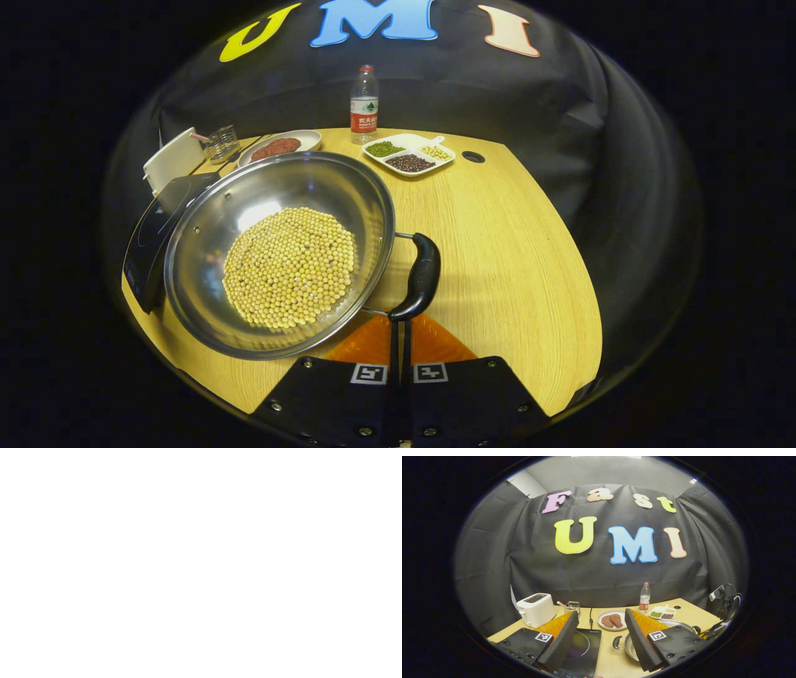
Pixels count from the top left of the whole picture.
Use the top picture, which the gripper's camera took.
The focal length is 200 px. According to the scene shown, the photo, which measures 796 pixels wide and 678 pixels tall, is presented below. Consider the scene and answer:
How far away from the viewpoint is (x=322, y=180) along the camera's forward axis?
23.5cm

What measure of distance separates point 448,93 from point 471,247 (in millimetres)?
465

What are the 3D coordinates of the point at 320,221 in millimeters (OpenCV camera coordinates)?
(-96, -11, 227)

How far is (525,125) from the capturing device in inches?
16.33

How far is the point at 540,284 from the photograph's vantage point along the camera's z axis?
0.628 ft

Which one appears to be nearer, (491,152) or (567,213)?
(491,152)

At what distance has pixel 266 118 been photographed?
438 millimetres

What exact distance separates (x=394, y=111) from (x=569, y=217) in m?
0.700

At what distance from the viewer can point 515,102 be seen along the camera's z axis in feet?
1.210

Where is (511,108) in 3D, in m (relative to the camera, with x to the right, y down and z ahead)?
(0.311, -0.382, 0.387)

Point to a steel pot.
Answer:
[348,180]

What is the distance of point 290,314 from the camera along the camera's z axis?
14.8 cm

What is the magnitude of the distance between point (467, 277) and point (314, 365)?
0.179 metres

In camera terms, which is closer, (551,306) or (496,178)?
(551,306)

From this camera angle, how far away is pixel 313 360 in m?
0.065

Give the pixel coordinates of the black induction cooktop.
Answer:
(149,236)

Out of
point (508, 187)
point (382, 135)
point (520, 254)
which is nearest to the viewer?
point (520, 254)

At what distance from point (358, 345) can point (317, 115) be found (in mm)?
629

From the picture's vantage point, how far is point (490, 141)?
0.491m
